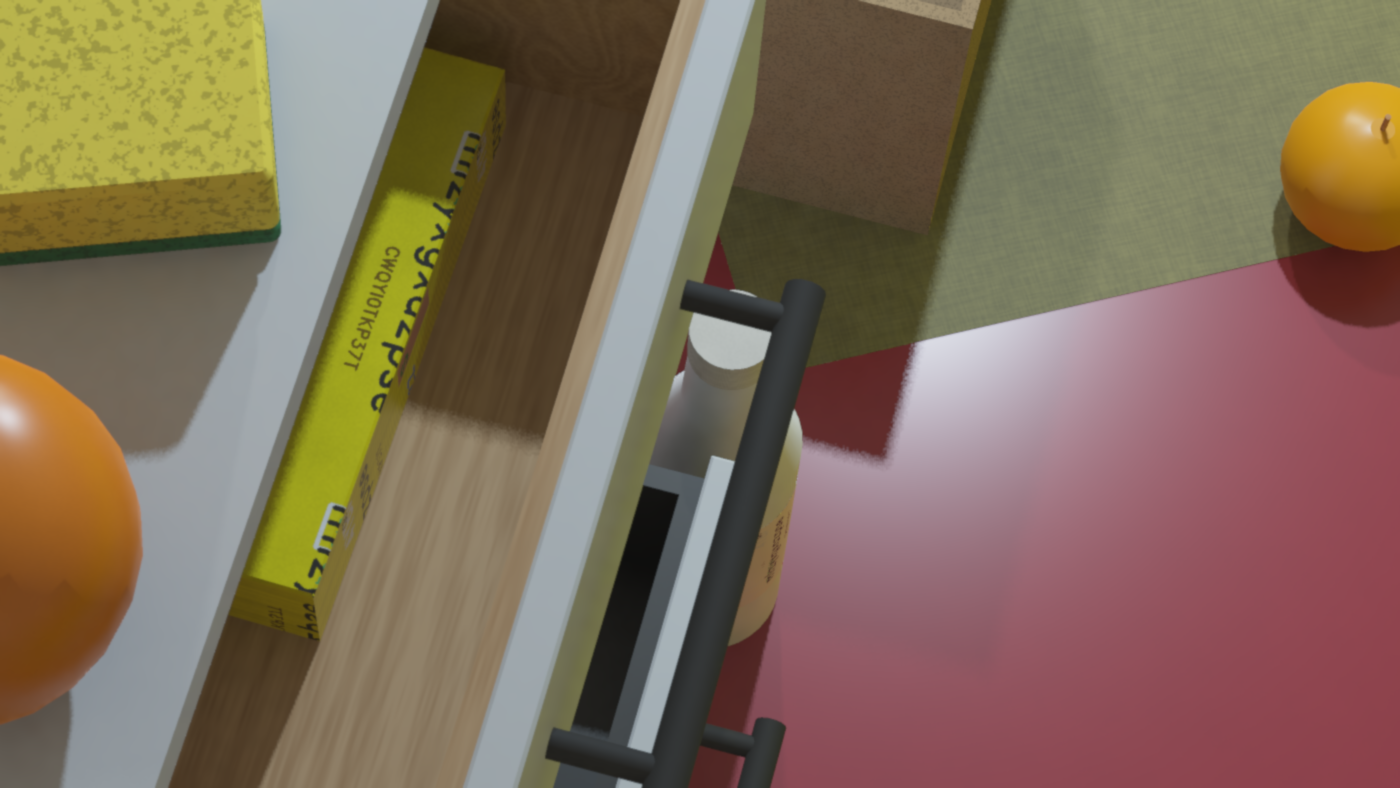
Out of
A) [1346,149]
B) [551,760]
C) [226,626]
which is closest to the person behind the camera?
[551,760]

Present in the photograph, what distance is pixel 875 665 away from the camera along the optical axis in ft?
4.653

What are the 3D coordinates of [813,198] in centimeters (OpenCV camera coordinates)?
(4.7, -8.2, 149.6)

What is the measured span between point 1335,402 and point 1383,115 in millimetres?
119

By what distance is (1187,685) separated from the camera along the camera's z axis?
4.659ft

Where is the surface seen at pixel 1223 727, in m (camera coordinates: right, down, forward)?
(0.207, 0.132, 1.413)

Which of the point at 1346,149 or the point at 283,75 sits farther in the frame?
the point at 1346,149

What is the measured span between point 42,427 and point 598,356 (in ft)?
0.518

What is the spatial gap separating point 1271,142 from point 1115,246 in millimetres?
86

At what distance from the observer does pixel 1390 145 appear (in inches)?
57.16

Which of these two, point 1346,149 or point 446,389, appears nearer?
point 446,389

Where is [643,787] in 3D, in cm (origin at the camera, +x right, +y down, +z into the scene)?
(-1.4, 9.5, 86.5)

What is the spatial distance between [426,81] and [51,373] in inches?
6.49

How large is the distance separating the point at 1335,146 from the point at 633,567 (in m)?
0.364

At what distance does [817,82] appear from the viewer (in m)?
1.410

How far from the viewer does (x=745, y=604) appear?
1.383 m

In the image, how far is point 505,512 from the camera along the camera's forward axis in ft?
3.098

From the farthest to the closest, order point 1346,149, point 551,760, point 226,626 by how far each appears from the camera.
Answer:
point 1346,149 → point 226,626 → point 551,760

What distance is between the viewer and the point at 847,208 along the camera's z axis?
1496 millimetres

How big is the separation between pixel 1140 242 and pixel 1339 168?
93mm

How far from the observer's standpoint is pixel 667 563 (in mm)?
1216

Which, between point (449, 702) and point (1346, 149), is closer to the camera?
point (449, 702)

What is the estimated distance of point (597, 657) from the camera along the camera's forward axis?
1.279m
